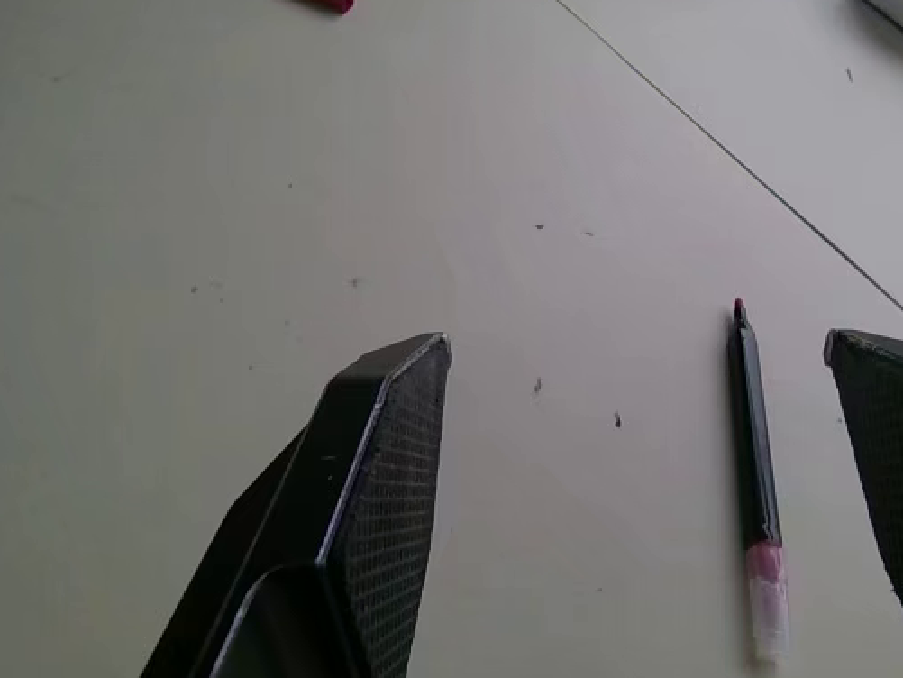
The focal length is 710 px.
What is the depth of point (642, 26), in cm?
43.1
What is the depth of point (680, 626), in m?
0.213
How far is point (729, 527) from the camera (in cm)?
23.8
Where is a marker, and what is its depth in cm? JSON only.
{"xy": [763, 545], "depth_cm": 22.3}
